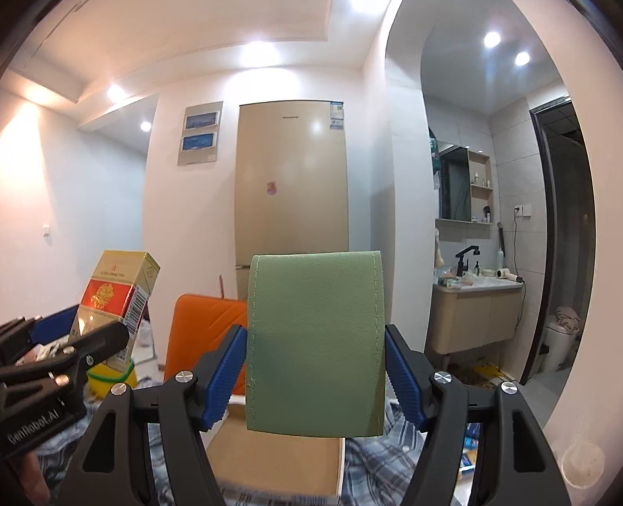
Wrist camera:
> How far does the spot at 322,241 lie from the point of view of this shot in m?
1.07 m
> is the camera less than 2 m away from the spot at 192,194
yes
> How far is the spot at 388,207 beyond the spot at 452,383 as seen from the camera in m?
1.18 m
